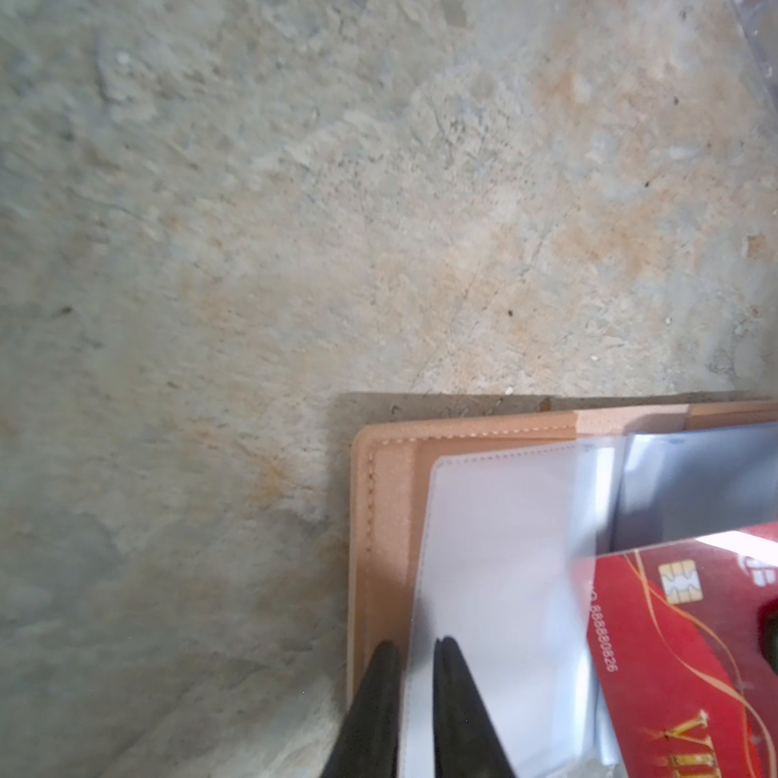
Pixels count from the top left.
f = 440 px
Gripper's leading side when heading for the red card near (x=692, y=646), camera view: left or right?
Right

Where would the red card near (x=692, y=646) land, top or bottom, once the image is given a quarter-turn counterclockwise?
Top

